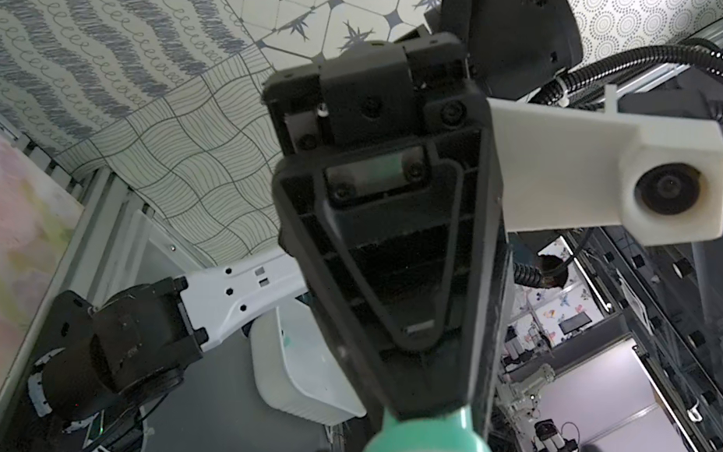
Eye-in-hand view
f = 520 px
(1) How far is pixel x=697, y=37 from me, looking through this camera? Measure in inches.
Solution: 29.0 inches.
(2) Could you tell me how far apart pixel x=122, y=378 and pixel x=510, y=193 really are? Measure in inches.
Solution: 16.1 inches.
(3) When you look at this picture and think about how far things are from the camera, which would you say is nearer, pixel x=145, y=143 or pixel x=121, y=301?
Solution: Pixel x=121, y=301.
(4) Which of the two, pixel x=38, y=111 or pixel x=432, y=238, is further from the camera?
Solution: Pixel x=38, y=111.
(5) What's the z-distance of pixel x=510, y=193 from the camera? Measure in inches.
Solution: 7.1 inches.
